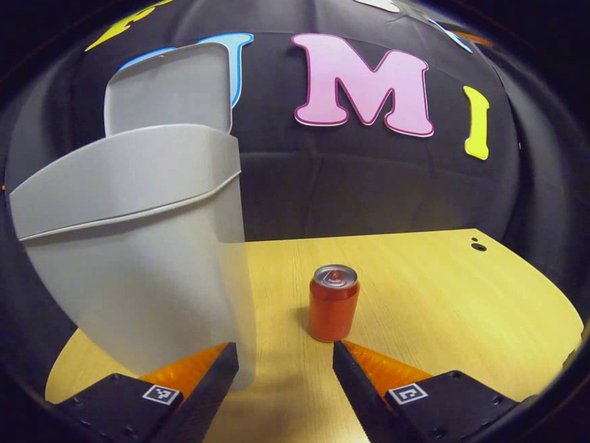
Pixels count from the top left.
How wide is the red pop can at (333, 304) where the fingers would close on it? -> approx. 6.0 cm
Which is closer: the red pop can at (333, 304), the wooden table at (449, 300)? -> the red pop can
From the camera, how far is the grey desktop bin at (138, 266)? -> approx. 10.6 cm
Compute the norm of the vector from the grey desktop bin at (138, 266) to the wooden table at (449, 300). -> approx. 47.8 cm
